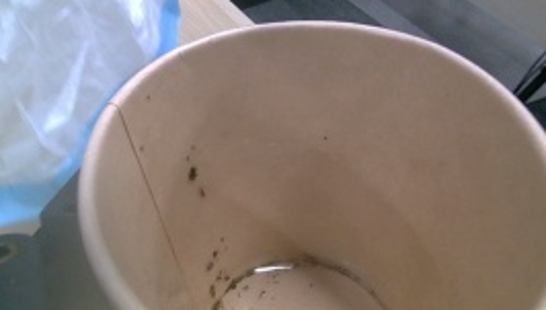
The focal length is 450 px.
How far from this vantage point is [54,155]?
0.647ft

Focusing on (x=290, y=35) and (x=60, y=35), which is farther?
(x=60, y=35)

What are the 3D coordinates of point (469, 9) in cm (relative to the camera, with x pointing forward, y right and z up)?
(184.5, 81.3, 60.6)

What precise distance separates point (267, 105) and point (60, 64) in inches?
4.83

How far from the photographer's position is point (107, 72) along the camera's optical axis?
22.2 cm

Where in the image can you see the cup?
[315, 194]

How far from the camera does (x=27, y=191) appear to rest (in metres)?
0.21

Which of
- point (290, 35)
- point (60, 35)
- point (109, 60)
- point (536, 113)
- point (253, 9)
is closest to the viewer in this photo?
point (290, 35)

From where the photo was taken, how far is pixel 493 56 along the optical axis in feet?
5.46

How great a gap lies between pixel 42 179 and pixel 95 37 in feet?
0.23

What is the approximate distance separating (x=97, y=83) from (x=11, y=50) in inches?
1.98

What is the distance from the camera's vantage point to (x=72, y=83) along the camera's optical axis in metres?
0.20

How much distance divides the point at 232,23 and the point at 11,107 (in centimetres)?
39.3

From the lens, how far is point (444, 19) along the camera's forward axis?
177.0cm

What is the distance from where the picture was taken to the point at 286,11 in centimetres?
164.3

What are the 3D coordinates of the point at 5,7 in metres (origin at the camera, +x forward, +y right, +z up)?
(0.163, -0.102, 0.056)

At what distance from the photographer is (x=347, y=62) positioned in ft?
0.37
